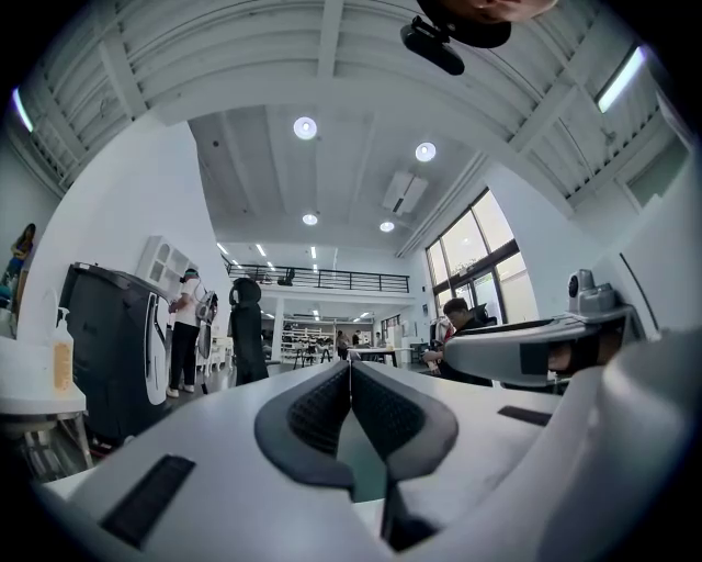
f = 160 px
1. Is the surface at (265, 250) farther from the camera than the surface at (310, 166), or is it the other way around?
The surface at (265, 250) lies farther out.
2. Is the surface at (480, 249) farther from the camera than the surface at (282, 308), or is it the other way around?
The surface at (282, 308) lies farther out.
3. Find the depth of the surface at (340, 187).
Estimated at 16.9 feet.
